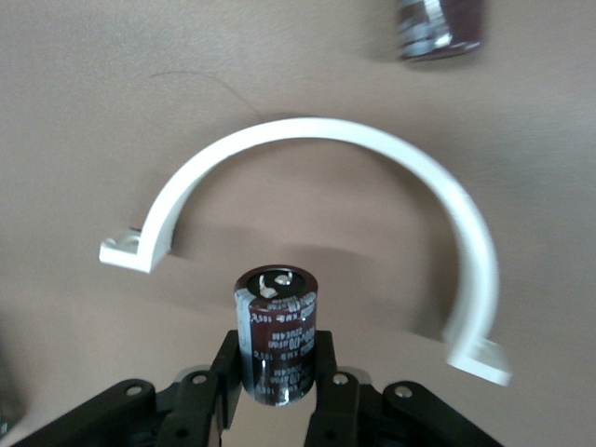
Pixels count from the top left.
> From where this photo was taken, how far away is the electrolytic capacitor seen at (277, 332)? No need to be exact.
Approximately 12 cm
> distance from camera to the white curved clamp seen at (321, 128)? No need to be exact.
Approximately 14 cm
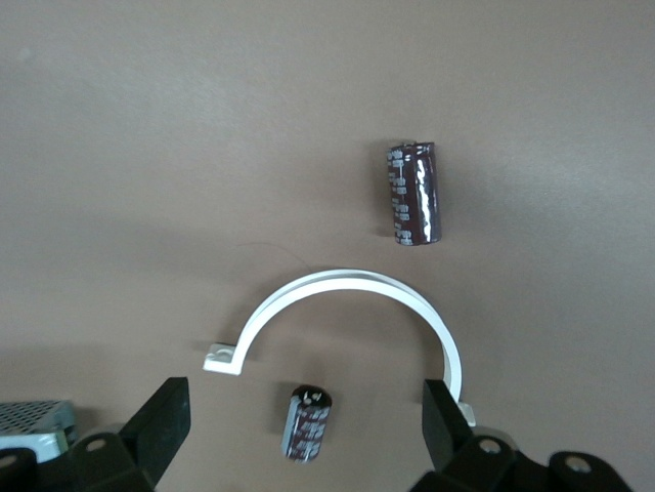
> From where this photo was taken, how far away is the white curved clamp seen at (348, 287)? No need to be exact.
Approximately 26 cm
> distance from camera to the point at (465, 407)? No need to be exact.
Approximately 30 cm
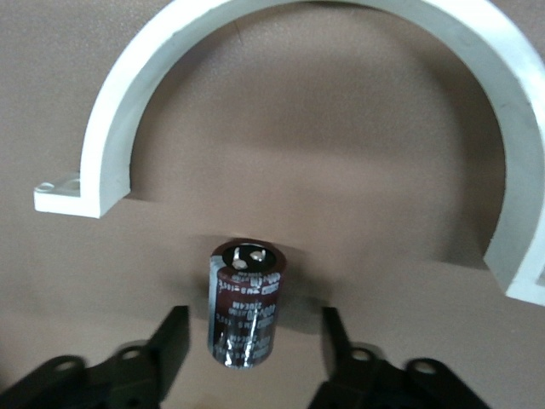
> From where this photo was taken, how far away is the bracket seen at (111, 136)? No need to be exact.
Approximately 11 cm
> distance from camera to the capacitor seen at (245, 302)? No need to be exact.
Approximately 12 cm
